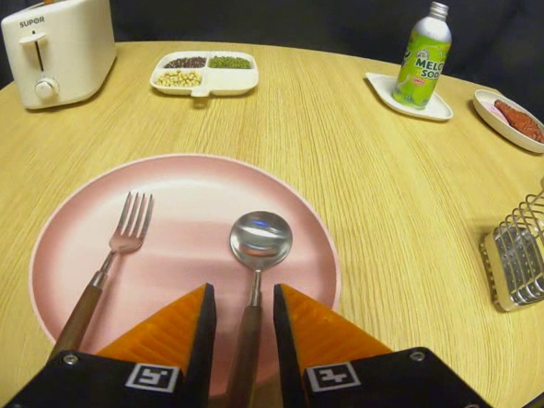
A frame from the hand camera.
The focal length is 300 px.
Checking the pink plate seen at (188, 187) against the surface at (193, 139), the farther from the camera turns out to be the surface at (193, 139).
As far as I can tell, the surface at (378, 295) is 20cm from the camera.
The distance of the surface at (68, 336) from the pink plate seen at (188, 187) is about 16cm.
Between the surface at (267, 258) and the surface at (150, 4), the object deeper in the scene is the surface at (150, 4).
When the surface at (273, 69) and the surface at (225, 280) are compared by camera distance, the farther is the surface at (273, 69).
The depth of the surface at (68, 336) is 12cm.
